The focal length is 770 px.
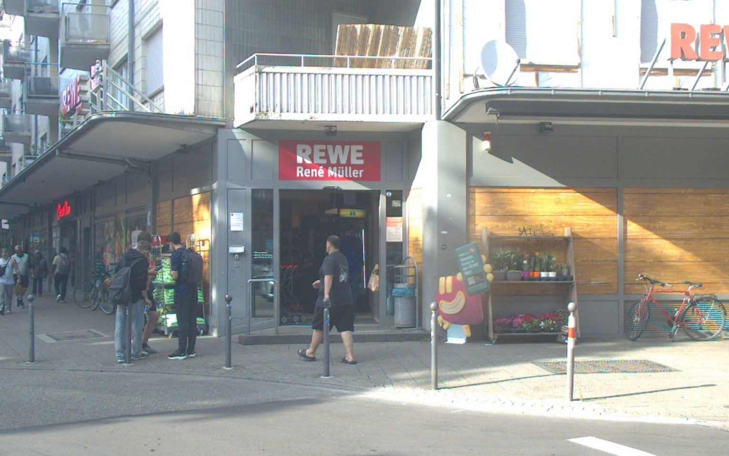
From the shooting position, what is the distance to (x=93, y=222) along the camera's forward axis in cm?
2339

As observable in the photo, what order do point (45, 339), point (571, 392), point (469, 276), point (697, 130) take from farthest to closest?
point (45, 339) > point (697, 130) > point (469, 276) > point (571, 392)

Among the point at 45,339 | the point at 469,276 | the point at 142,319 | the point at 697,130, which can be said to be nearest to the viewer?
the point at 142,319

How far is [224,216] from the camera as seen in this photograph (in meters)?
13.4

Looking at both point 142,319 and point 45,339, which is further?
point 45,339

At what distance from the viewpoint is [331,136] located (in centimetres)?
1367

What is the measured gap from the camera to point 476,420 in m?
7.03

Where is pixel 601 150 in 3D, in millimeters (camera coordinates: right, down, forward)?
(4035, -1256, 13055)

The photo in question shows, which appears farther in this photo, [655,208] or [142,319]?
[655,208]

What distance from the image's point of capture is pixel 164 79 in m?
15.2

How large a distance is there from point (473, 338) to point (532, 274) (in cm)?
140

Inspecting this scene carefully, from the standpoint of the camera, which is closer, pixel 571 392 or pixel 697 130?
pixel 571 392

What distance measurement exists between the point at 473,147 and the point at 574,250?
7.59 ft

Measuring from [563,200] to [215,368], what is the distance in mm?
6337

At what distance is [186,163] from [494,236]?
6.34m

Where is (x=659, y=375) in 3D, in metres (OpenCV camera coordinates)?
(3.54, 1.68, 9.10)

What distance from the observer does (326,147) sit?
44.9 feet

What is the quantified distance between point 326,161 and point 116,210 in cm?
890

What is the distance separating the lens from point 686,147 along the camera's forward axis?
1314 centimetres

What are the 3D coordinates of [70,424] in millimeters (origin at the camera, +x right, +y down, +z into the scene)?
(-2622, 1671, 6896)

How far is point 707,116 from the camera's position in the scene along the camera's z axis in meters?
11.4

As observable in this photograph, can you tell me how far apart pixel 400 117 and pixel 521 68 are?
84.1 inches

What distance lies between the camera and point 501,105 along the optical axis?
36.3 feet
